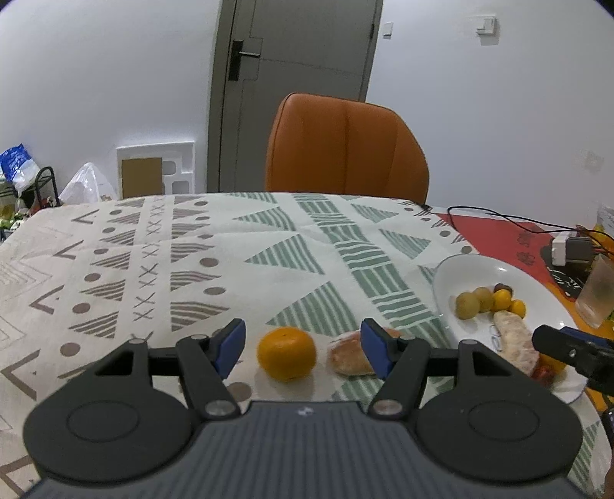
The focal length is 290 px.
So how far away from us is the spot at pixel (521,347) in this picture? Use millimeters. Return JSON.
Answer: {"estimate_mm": 198}
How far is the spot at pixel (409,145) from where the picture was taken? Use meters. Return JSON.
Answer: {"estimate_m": 0.711}
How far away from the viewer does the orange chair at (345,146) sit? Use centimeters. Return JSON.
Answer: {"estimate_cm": 70.0}
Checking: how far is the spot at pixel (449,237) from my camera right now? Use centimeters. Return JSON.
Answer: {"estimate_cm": 38.1}
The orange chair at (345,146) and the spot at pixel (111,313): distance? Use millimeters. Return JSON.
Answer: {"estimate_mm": 663}
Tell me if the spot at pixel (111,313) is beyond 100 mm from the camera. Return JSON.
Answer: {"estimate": true}
